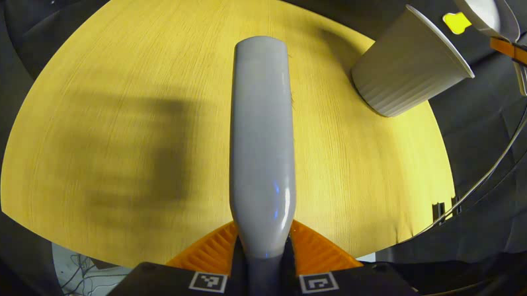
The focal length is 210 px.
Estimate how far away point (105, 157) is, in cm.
21.5
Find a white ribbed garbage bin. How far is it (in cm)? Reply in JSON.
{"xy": [408, 65], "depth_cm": 32.6}
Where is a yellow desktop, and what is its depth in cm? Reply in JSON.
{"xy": [107, 102], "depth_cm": 24.8}
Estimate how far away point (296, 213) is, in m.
0.276
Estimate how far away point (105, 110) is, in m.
0.241
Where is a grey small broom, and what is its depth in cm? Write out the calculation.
Pixel: (261, 147)
Edge pixels: (230, 197), (295, 197)
Size in the image = 295 - 230 = 65 px
Real size ≈ 3.4 cm
Distance = focal length × real size / size in the image = 210 × 3.4 / 65 = 11.0 cm
